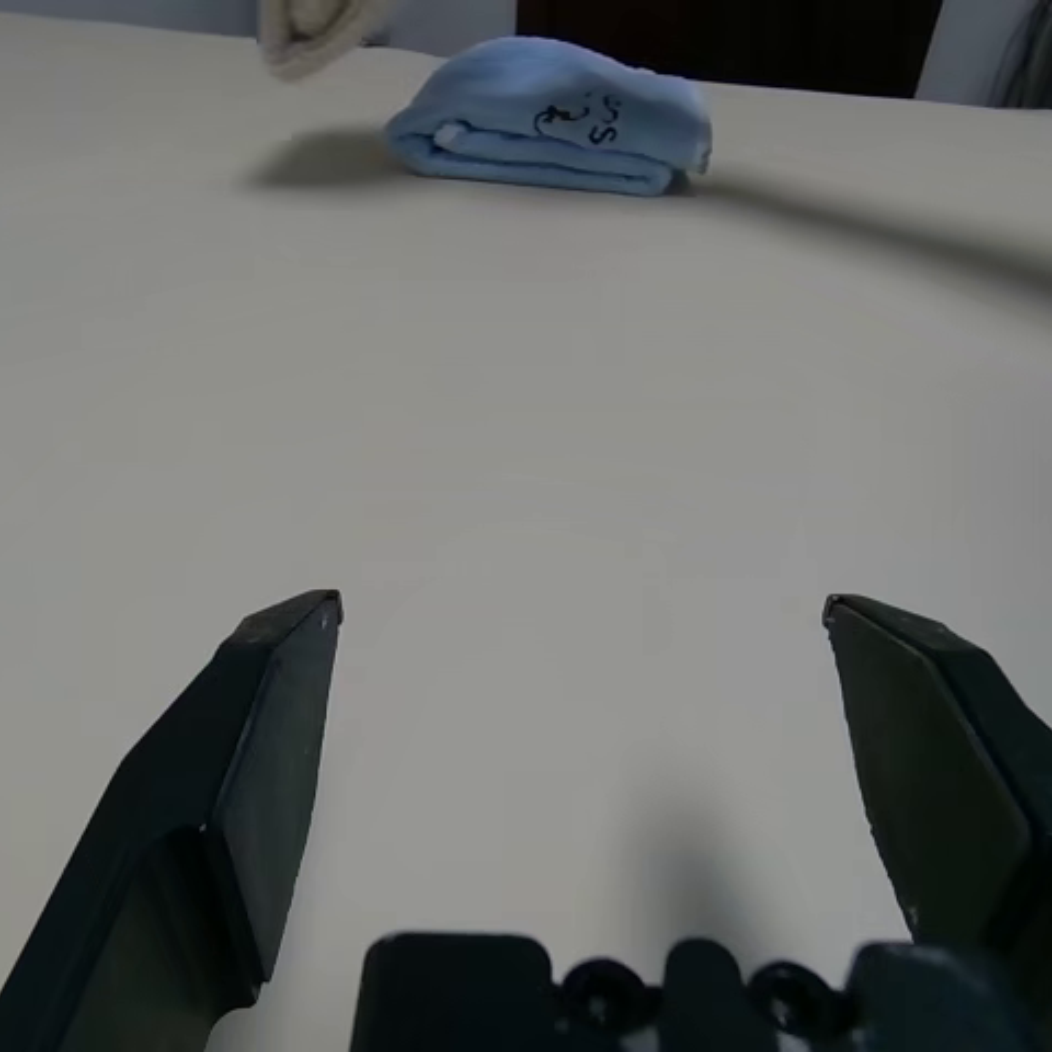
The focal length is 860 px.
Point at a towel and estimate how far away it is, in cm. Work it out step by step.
Pixel: (538, 110)
Edge pixels: (415, 100), (708, 127)
Apparent size = sqrt((708 - 415)^2 + (127 - 100)^2) = 294 px
Actual size ≈ 16.7 cm
Distance = focal length * actual size / apparent size = 860 * 16.7 / 294 = 48.9 cm
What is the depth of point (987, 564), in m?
0.234
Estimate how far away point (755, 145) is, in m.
0.595
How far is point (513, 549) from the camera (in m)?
0.222
